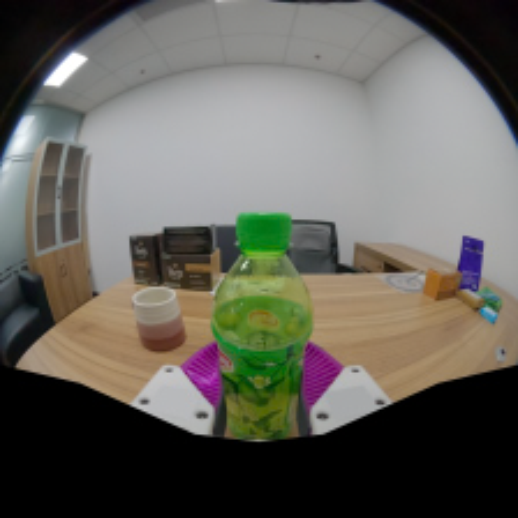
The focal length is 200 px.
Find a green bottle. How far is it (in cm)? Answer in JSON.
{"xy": [262, 324], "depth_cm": 8.5}
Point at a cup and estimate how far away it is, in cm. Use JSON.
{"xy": [158, 317], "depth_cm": 25.4}
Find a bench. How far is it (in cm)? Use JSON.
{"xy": [382, 313], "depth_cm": 37.7}
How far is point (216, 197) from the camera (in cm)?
159.7
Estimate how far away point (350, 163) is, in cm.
153.5
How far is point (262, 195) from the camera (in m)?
1.600
